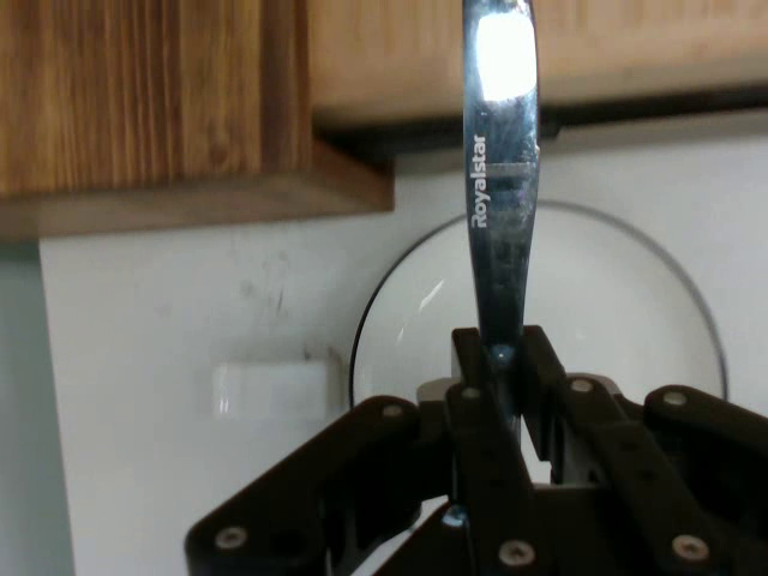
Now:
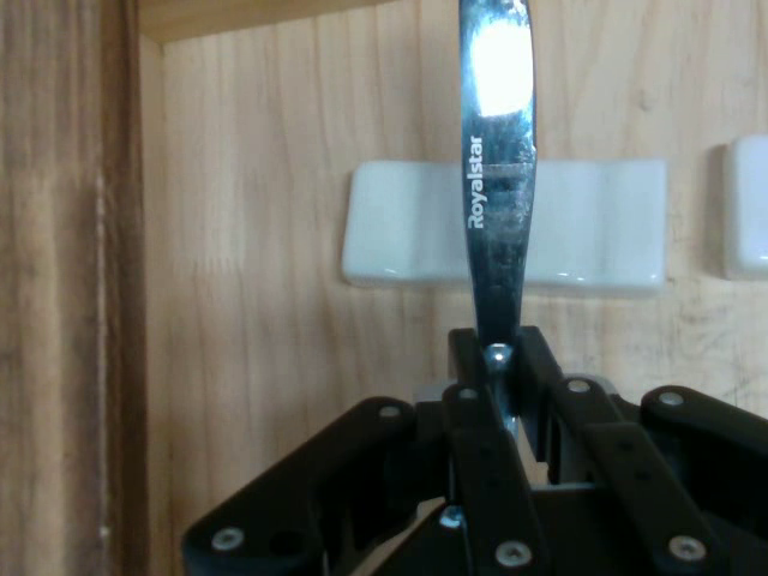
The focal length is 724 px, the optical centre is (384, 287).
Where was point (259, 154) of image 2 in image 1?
out of view
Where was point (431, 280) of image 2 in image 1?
out of view
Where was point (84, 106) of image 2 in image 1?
out of view
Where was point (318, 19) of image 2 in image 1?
out of view
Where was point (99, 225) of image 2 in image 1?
out of view
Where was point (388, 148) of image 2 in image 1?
out of view
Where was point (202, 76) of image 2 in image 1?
out of view
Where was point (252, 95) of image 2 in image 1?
out of view
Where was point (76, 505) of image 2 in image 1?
out of view
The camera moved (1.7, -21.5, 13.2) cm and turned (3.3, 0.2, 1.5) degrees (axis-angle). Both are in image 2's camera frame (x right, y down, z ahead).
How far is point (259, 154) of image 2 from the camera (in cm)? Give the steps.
Same point in image 1: out of view, so can't triangulate
Depth by eye ≈ 27.8 cm
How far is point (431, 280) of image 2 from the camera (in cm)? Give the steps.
Same point in image 1: out of view, so can't triangulate
Depth by eye ≈ 24.1 cm
